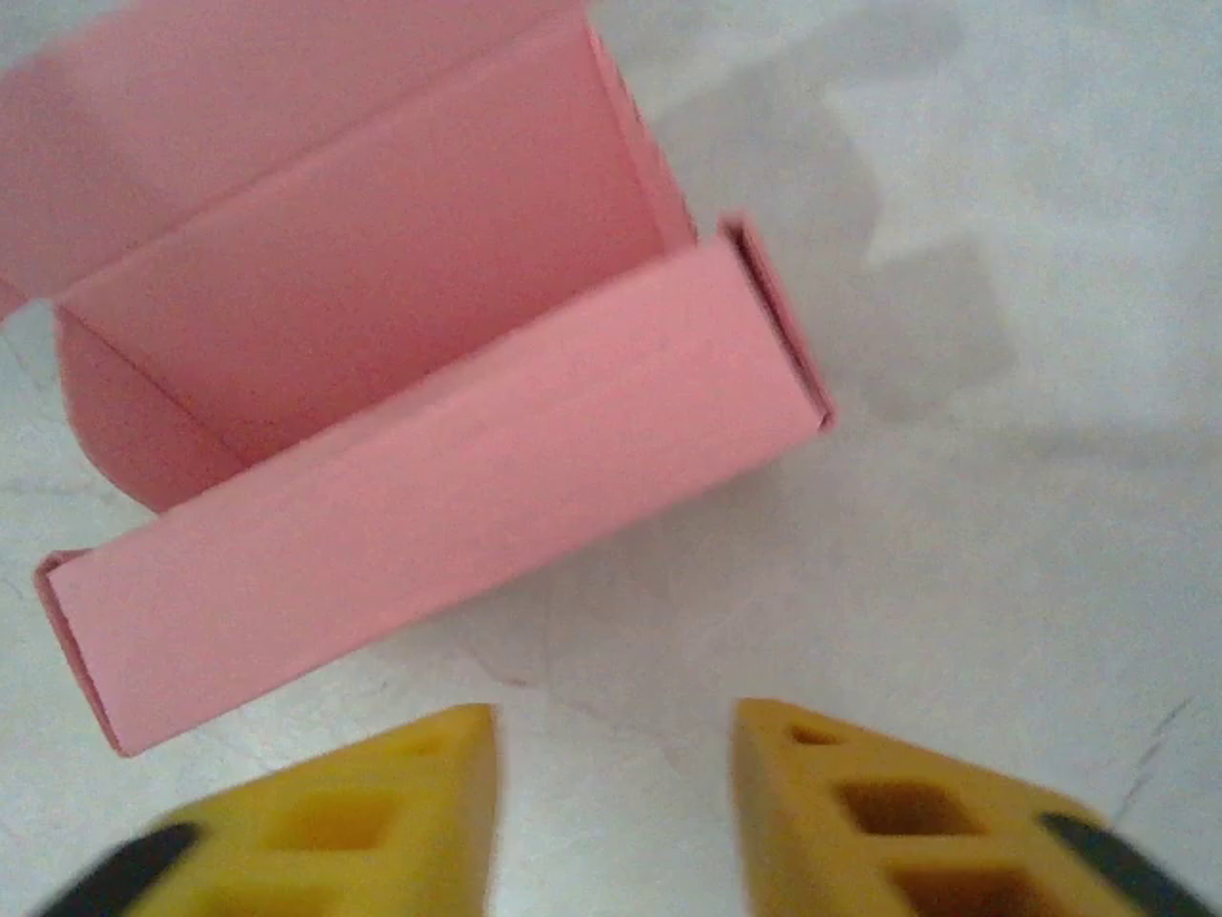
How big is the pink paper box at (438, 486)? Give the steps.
Actual size ≈ 15.0 cm
Endpoints: (69, 658), (789, 324)
Apparent size = sqrt((789 - 69)^2 + (658 - 324)^2) = 794 px
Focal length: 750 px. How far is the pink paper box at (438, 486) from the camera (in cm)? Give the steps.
Distance = focal length * actual size / apparent size = 750 * 15.0 / 794 = 14.2 cm
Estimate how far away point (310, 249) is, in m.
0.185
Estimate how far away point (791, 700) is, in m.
0.211
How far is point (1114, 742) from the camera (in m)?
0.192
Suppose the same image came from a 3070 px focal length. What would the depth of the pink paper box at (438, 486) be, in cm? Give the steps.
Distance = focal length * actual size / apparent size = 3070 * 15.0 / 794 = 58.0 cm
